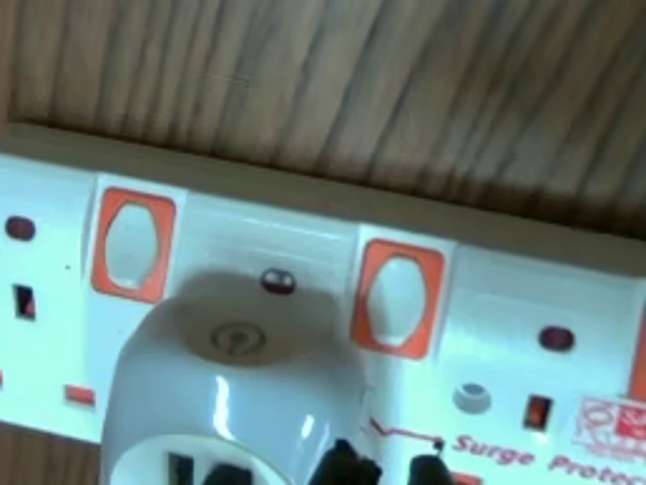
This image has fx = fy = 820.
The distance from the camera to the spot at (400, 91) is 163 millimetres.
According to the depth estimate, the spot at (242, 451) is 134 millimetres from the camera.
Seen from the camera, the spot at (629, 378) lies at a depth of 151 millimetres.
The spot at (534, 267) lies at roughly 151 millimetres from the camera.
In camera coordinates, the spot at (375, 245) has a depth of 157 millimetres.
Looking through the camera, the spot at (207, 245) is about 164 millimetres away.
